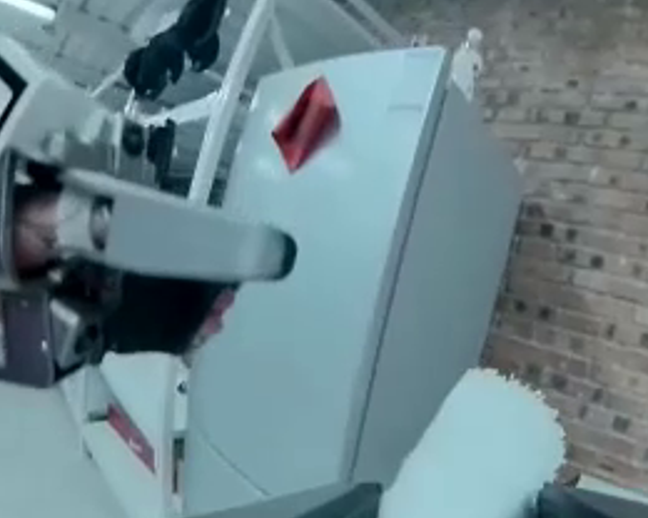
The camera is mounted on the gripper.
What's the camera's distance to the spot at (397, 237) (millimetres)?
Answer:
roughly 558mm
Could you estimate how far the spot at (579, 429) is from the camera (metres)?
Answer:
roughly 0.750m
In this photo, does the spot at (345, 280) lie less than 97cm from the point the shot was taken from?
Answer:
yes
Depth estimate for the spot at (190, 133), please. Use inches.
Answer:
roughly 45.9in
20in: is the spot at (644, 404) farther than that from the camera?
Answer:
yes
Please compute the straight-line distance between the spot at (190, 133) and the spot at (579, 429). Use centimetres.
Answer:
roughly 138.8cm
